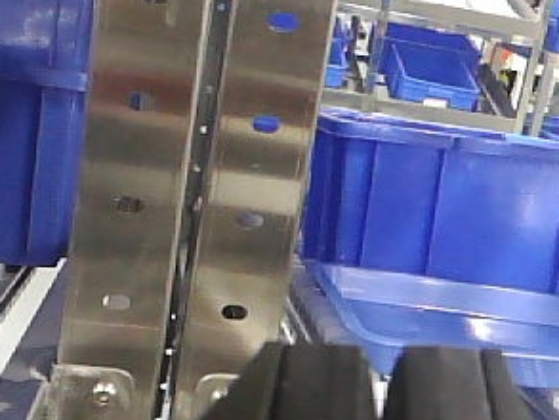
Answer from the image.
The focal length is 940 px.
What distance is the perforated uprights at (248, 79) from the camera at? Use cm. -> 42.6cm
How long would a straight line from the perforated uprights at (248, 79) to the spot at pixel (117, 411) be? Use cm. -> 16.7cm
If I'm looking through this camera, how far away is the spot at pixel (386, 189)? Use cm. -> 83.5cm
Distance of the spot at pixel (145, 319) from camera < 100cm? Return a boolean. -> True
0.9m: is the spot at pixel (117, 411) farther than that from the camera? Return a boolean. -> False
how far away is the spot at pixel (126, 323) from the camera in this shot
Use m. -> 0.443m
